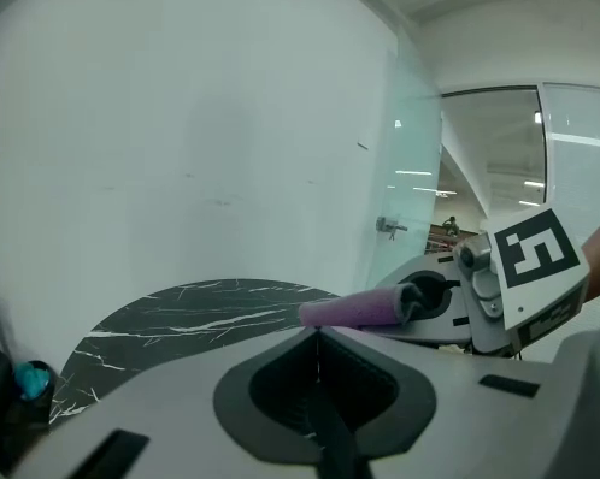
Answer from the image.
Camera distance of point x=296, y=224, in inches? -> 31.1
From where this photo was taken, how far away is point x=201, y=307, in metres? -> 0.464
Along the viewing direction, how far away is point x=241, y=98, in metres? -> 0.562
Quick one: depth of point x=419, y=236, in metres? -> 1.318
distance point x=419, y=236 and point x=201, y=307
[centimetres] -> 153.9
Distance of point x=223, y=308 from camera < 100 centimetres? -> yes
